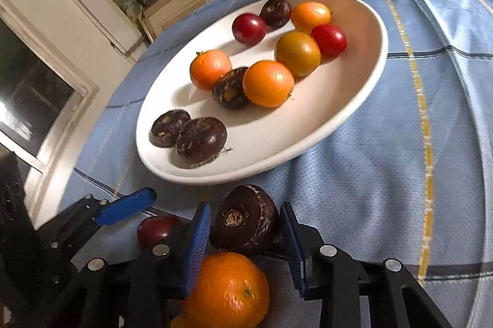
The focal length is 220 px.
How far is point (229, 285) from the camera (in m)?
0.088
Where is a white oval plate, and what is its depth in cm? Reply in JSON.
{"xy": [265, 138], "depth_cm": 16.1}
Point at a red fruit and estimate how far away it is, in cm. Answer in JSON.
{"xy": [249, 28], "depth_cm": 22.4}
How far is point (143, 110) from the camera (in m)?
0.234
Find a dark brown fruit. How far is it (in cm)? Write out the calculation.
Position in the image: (168, 126)
Edges: (156, 146), (179, 109)
Span in pixels = √((179 − 156)² + (146 − 109)²) = 44 px
Physical span ≈ 4.1 cm
Distance from the camera = focal length × physical span / span in pixels = 220 × 4.1 / 44 = 20.5 cm
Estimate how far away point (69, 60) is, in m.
0.930
